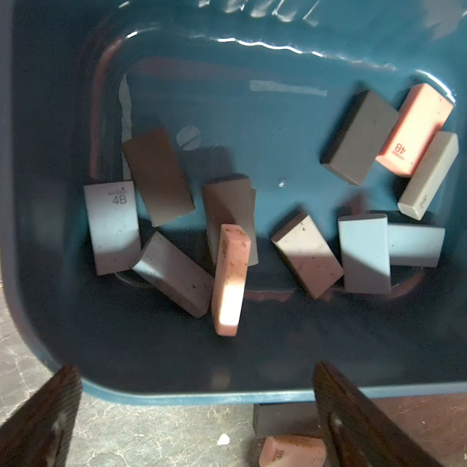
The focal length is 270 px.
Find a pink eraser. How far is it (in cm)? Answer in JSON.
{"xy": [288, 451], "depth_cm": 19.1}
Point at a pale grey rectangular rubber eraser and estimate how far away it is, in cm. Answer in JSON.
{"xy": [111, 205], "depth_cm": 13.9}
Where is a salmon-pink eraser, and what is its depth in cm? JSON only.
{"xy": [426, 109], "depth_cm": 15.6}
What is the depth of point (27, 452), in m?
0.067
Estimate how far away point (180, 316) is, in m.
0.146
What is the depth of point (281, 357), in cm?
12.7
